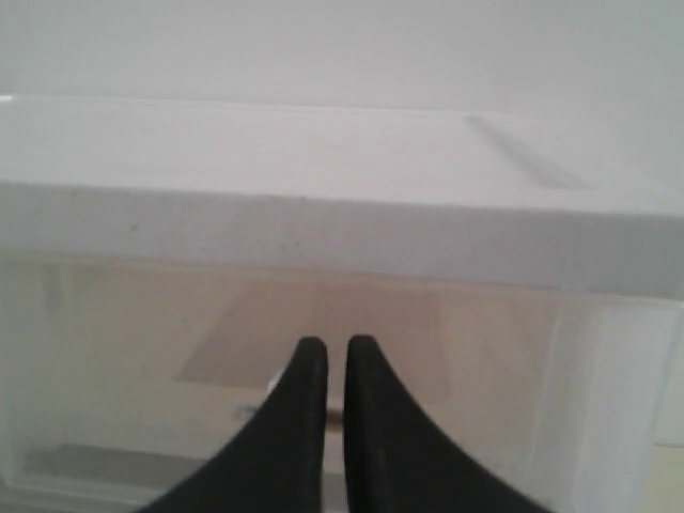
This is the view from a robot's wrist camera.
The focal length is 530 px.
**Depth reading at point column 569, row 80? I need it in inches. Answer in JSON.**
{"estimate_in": 13.0}

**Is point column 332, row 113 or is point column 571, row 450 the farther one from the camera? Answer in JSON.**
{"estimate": "point column 332, row 113"}

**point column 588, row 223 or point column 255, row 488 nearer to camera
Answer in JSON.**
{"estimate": "point column 255, row 488"}

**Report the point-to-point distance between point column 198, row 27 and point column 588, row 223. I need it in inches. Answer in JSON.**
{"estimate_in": 12.3}

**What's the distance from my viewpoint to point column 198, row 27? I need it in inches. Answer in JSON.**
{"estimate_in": 13.9}

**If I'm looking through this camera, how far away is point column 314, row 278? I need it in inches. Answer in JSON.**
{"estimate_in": 5.0}

